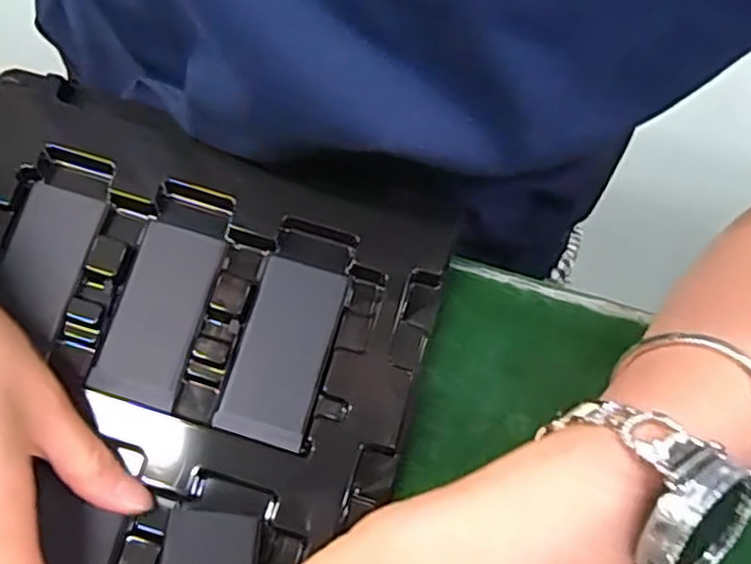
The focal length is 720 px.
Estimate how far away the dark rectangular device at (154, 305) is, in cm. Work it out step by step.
Edge pixels: (183, 228), (126, 400)
Physical size ≈ 7.6 cm
Size in the image = √((183 - 126)² + (400 - 228)²) = 181 px
Depth = focal length · physical size / size in the image = 720 · 7.6 / 181 = 30.2 cm
